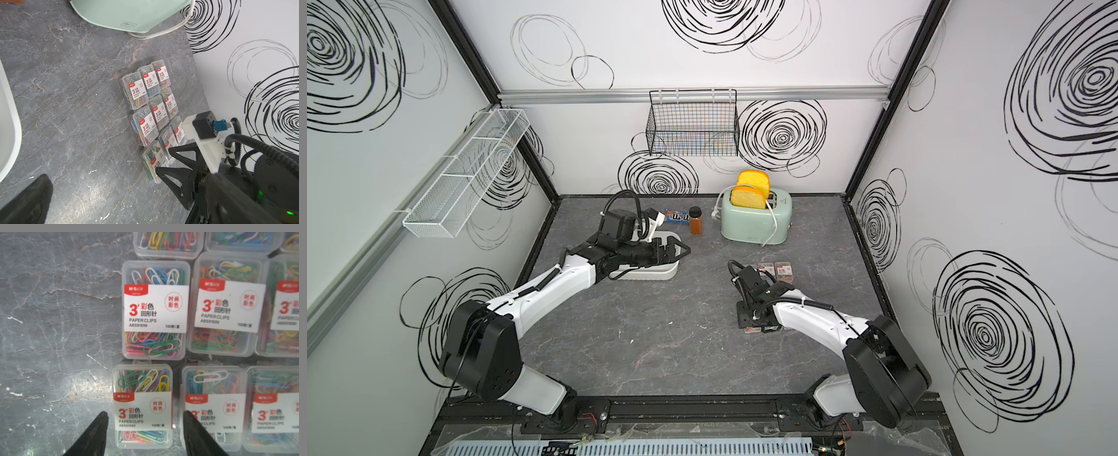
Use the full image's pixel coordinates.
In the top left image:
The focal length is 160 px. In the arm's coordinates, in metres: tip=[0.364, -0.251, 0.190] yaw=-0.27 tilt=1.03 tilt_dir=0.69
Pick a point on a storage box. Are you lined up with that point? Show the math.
Storage box: pixel (7, 102)
Spot straight below the gripper: (36, 160)
Error right in the image ≈ -0.052 m
Error up in the image ≈ 0.055 m
Image right, in the arm's axes = (cos(yaw), sin(yaw)) = (cos(-0.27), sin(-0.27)) = (0.964, -0.267)
Image up, in the arm's axes = (-sin(yaw), cos(yaw)) = (0.267, 0.964)
Move = error right * image right + error up * image up = -0.052 * (0.964, -0.267) + 0.055 * (0.267, 0.964) = (-0.035, 0.067) m
New position = tip + move = (0.364, -0.251) + (-0.035, 0.067) = (0.329, -0.184) m
Length of the move = sqrt((-0.035)^2 + 0.067^2) = 0.076 m
Lined up (within 0.02 m)? 0.076 >= 0.02, so no
